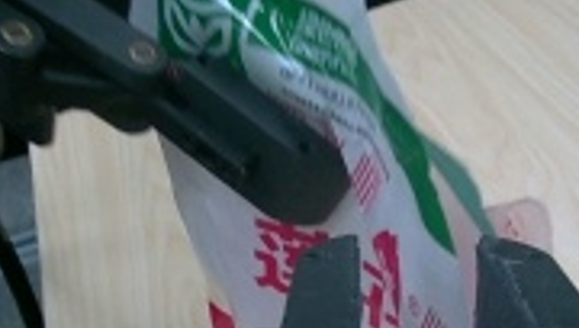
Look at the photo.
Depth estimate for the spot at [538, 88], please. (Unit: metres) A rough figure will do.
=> 0.40 m
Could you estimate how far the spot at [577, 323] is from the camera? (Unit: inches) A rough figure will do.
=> 3 in
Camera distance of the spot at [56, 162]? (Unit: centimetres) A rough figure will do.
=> 44 cm
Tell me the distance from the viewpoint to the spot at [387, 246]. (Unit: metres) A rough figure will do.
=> 0.14 m
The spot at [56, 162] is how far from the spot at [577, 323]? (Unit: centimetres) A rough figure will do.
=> 40 cm
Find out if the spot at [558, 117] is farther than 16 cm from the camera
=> yep
